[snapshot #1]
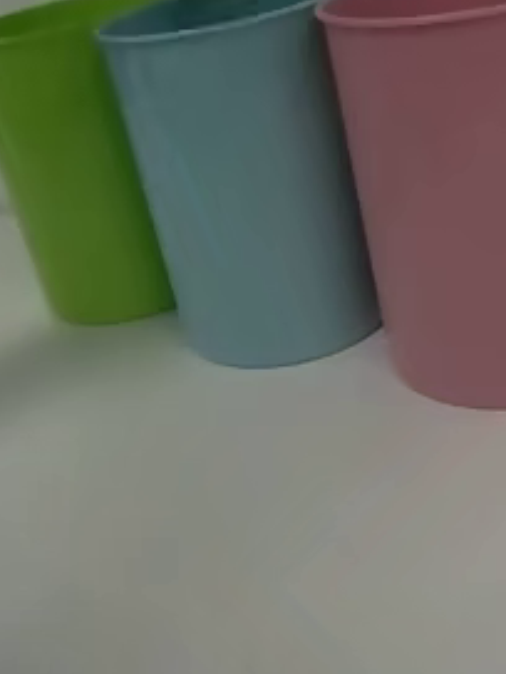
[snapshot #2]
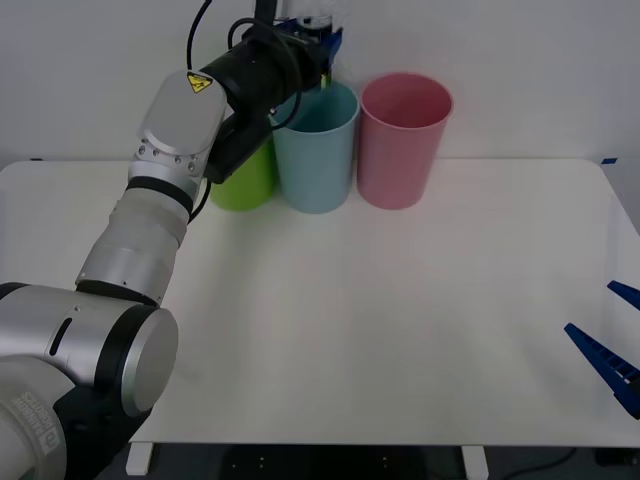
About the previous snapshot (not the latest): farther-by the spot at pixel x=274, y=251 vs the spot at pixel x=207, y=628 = 13.5 cm.
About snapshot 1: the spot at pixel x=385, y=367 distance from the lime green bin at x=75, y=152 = 24.4 cm.
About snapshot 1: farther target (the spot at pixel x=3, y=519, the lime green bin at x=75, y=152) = The lime green bin at x=75, y=152.
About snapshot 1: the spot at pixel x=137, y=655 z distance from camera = 41.6 cm.
